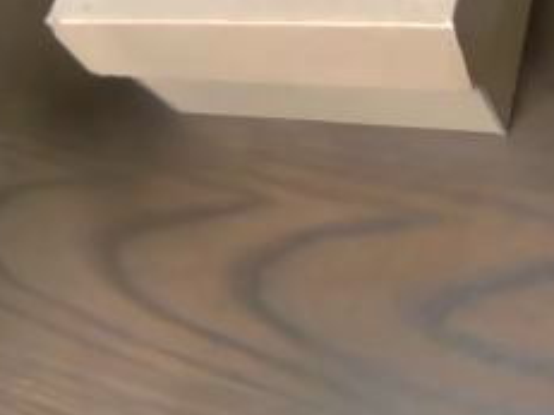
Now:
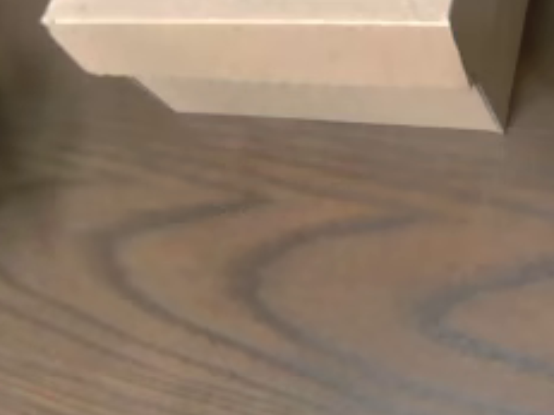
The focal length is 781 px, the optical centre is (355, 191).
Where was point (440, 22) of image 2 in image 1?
[443, 24]
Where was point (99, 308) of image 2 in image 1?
[102, 307]
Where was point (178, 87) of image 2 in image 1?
[182, 88]
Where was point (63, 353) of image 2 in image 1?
[66, 353]
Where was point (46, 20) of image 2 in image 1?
[50, 20]
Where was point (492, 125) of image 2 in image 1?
[495, 128]
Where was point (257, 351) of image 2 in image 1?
[260, 351]
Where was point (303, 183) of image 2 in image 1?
[306, 184]
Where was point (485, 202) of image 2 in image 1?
[488, 204]
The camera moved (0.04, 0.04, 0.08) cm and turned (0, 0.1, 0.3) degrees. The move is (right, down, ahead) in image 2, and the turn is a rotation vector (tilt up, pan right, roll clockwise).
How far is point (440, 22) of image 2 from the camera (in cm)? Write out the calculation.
Same point in image 1: (443, 24)
Lens distortion: small
Corrected for the turn = (443, 24) rotated by (0, -0.1, -0.3) degrees = (441, 24)
Disparity in y = 24 - 22 = 2 px, too small to triangulate
Depth by eye ≈ 27.8 cm
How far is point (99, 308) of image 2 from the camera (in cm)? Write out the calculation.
Same point in image 1: (102, 307)
Lens distortion: small
Corrected for the turn = (102, 307) rotated by (0, -0.1, -0.3) degrees = (101, 308)
Disparity in x = 101 - 99 = 2 px, too small to triangulate
Depth by eye ≈ 42.0 cm
